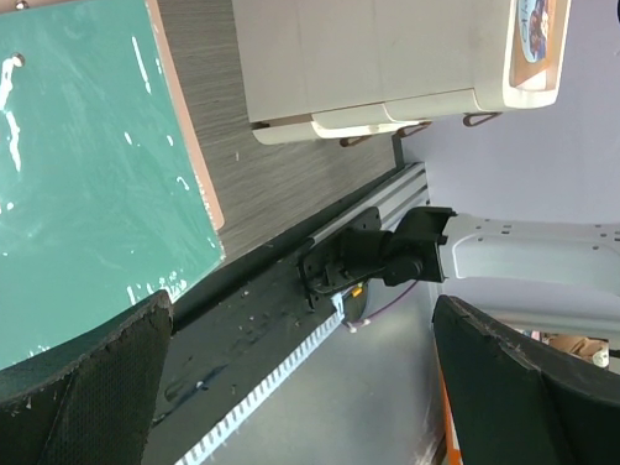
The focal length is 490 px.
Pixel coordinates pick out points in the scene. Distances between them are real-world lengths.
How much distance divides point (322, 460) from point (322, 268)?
248mm

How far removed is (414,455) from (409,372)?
0.158m

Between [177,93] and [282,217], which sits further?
[282,217]

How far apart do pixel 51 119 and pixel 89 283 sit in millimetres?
115

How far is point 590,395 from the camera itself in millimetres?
66

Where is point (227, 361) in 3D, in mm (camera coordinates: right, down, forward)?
(-80, 126, 475)

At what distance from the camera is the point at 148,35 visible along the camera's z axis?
368 mm

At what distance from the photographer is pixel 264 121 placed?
0.491m

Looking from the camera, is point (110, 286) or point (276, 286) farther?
point (276, 286)

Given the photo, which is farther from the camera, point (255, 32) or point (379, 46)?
point (255, 32)

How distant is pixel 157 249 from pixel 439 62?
270 millimetres

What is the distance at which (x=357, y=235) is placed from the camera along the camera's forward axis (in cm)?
61.9

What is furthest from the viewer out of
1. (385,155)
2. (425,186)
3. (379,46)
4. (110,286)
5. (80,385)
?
(425,186)

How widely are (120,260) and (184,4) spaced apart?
0.763 feet

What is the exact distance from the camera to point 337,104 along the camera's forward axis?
438mm

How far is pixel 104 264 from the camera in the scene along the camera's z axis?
1.174 feet

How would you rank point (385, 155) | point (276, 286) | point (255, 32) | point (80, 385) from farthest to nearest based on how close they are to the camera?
1. point (385, 155)
2. point (276, 286)
3. point (255, 32)
4. point (80, 385)

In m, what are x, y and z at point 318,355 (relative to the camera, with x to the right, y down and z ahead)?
(0.010, 0.153, 0.604)

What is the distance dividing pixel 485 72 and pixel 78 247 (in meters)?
0.322

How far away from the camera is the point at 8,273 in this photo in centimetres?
30.1

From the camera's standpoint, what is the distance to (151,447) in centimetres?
40.0

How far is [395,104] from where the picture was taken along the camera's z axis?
40.9 centimetres

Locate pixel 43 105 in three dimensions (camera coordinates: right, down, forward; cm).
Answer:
(-16.8, -8.0, 30.8)
